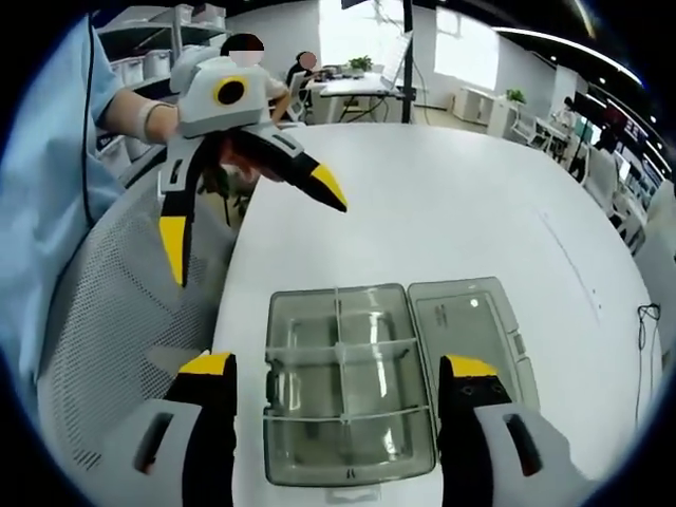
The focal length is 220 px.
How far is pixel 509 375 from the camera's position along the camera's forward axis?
0.139 metres

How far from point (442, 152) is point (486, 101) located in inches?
163.53

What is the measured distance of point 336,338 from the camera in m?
0.204

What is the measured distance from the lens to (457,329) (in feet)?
0.572

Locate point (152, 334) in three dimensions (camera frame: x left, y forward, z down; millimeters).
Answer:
(209, 176, 85)

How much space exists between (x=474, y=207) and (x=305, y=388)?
0.366 meters

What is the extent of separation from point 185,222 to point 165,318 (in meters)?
0.157

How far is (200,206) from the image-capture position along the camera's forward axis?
0.821ft

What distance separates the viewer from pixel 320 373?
0.183 meters

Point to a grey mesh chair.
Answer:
(116, 306)

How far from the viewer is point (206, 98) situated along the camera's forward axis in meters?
0.106

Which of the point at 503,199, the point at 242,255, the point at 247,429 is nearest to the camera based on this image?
the point at 247,429

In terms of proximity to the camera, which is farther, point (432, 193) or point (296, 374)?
point (432, 193)

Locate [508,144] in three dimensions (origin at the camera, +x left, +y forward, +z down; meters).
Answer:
(-0.663, 0.599, -0.448)

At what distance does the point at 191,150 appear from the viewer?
0.424ft

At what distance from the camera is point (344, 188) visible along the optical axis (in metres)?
0.364

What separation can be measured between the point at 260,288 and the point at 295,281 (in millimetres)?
42

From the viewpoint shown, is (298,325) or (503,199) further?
(503,199)
